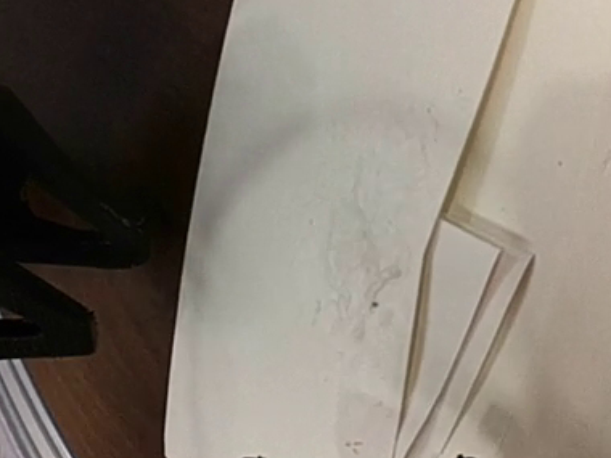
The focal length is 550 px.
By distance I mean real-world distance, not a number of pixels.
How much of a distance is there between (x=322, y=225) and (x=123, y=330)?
110mm

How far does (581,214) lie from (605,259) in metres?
0.010

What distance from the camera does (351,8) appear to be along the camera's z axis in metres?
0.128

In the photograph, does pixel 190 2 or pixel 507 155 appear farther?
pixel 190 2

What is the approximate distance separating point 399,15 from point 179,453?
0.164 m

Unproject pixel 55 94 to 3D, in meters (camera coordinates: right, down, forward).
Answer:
(-0.120, -0.062, 0.237)

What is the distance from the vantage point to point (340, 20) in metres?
0.130

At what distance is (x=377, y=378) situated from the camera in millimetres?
129

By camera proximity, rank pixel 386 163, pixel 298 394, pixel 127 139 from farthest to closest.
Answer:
pixel 127 139, pixel 298 394, pixel 386 163

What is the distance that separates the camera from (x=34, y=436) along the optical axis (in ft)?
0.932

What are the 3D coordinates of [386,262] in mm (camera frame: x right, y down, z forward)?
(19, 8, 125)

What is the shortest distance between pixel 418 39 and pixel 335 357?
3.16 inches

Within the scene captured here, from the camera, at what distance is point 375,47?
0.408ft

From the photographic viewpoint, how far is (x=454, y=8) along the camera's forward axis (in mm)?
111

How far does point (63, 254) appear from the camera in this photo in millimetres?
178

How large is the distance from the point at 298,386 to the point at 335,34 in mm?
94

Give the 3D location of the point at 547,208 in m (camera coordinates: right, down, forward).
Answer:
(0.048, -0.004, 0.101)

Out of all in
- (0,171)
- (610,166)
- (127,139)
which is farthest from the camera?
(127,139)

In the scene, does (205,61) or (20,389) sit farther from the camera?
(20,389)

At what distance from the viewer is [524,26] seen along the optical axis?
0.101 m

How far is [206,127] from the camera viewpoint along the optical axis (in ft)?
0.541

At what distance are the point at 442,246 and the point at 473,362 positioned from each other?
26mm

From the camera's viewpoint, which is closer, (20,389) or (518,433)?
(518,433)
